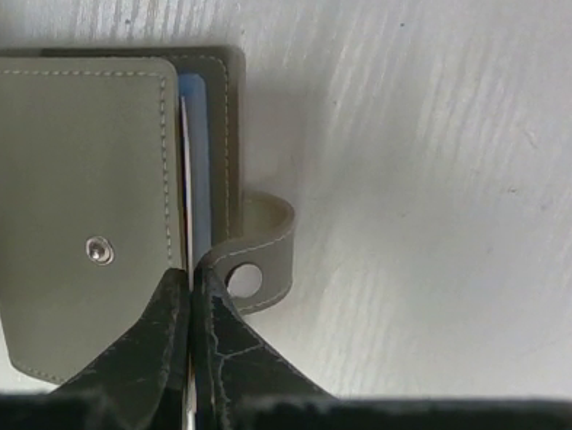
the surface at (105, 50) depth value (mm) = 172
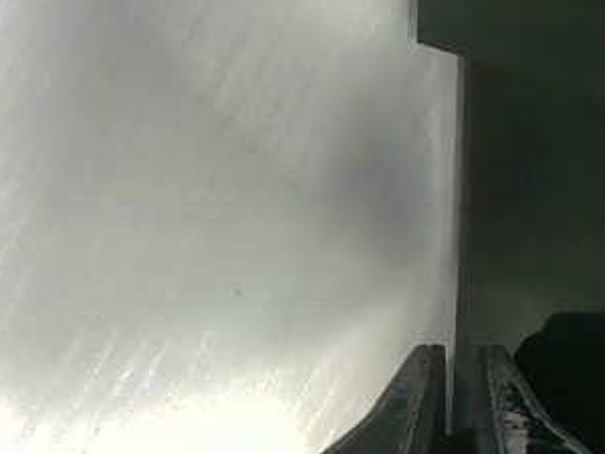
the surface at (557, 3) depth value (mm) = 107
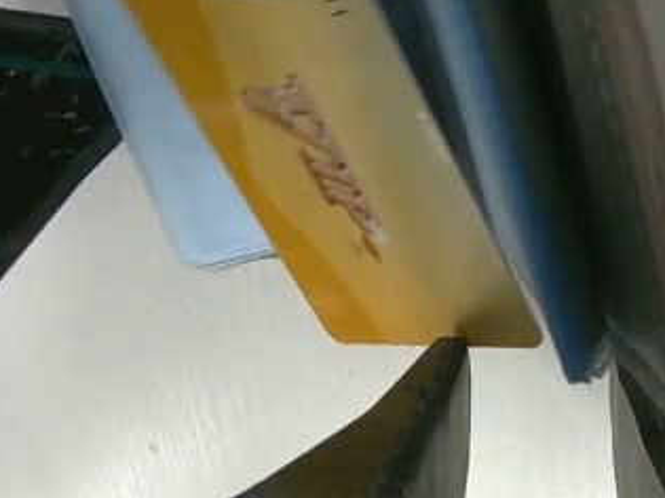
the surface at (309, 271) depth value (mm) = 160
